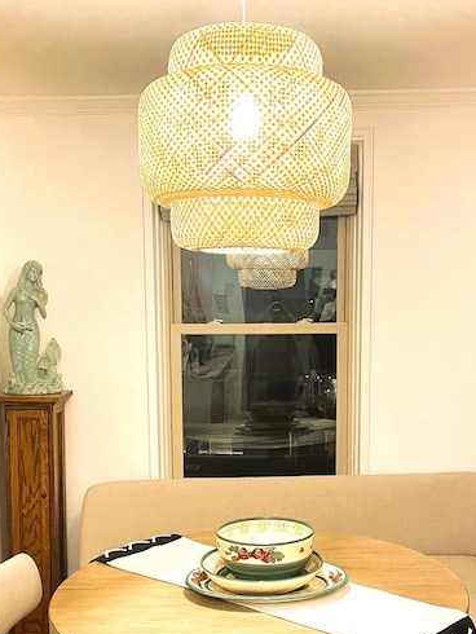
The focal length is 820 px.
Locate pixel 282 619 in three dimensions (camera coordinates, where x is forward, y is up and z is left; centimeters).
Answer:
(211, -81, -12)

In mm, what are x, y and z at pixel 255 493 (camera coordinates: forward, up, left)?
(3456, -759, -75)

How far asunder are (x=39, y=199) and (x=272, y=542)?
205 cm

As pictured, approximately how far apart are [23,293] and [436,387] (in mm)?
1884

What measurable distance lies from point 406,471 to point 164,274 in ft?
4.73

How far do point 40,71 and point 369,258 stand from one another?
1.57m

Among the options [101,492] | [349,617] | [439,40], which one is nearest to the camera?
[349,617]

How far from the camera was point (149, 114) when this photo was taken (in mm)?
2030

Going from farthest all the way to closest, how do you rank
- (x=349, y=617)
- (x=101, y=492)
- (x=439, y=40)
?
(x=101, y=492)
(x=439, y=40)
(x=349, y=617)

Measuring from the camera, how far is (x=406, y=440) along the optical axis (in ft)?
12.3

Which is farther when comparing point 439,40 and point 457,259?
point 457,259

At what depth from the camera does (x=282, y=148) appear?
1917 mm

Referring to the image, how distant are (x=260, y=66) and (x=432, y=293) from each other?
2041 mm

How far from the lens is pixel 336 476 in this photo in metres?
3.53

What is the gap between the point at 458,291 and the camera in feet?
12.2

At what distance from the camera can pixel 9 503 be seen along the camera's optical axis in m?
3.44

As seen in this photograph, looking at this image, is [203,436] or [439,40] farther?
[203,436]

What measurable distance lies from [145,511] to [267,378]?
91 cm

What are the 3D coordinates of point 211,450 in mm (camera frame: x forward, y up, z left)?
(3959, -656, 130)

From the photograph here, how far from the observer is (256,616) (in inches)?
84.0

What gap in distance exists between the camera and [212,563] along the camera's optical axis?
2.49 meters

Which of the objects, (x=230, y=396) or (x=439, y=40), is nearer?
(x=439, y=40)

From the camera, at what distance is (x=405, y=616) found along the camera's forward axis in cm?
211
